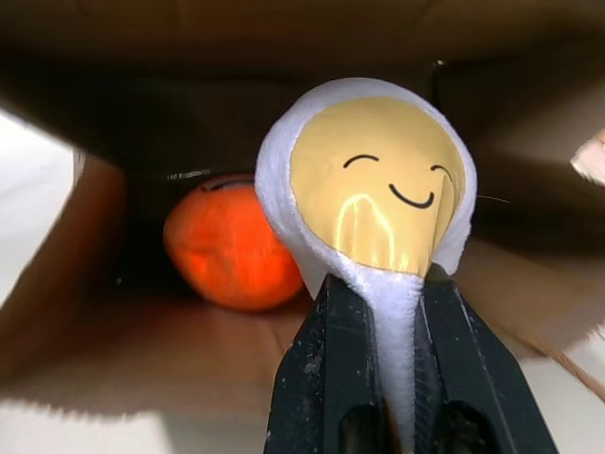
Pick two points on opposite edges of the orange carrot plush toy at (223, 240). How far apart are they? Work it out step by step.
Real size ≈ 5.1 cm
Opposite edges: (197, 188), (257, 310)
Apparent size = √((257 - 197)² + (310 - 188)²) = 136 px
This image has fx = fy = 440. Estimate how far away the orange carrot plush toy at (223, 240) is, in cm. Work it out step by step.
Depth = focal length · real size / apparent size = 440 · 5.1 / 136 = 16.5 cm
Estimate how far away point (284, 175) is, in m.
0.095
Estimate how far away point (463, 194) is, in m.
0.106
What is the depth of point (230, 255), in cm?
15.5
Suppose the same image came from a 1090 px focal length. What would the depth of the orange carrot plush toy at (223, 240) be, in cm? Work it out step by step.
Depth = focal length · real size / apparent size = 1090 · 5.1 / 136 = 40.9 cm
